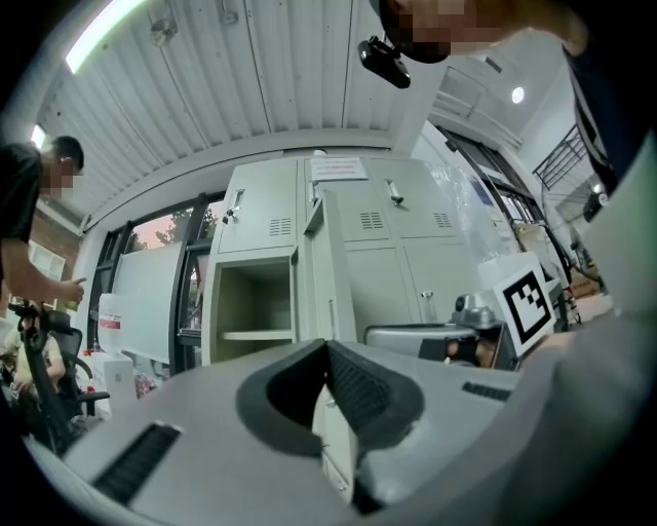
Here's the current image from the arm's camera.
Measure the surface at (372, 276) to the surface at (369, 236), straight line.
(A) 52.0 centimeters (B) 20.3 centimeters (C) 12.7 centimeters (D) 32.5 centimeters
(C) 12.7 centimeters
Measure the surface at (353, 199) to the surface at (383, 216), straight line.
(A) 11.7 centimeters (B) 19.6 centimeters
(A) 11.7 centimeters
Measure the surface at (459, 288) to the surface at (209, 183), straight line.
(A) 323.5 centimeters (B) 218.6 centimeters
(B) 218.6 centimeters
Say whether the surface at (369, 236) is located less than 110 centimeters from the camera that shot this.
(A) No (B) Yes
(B) Yes
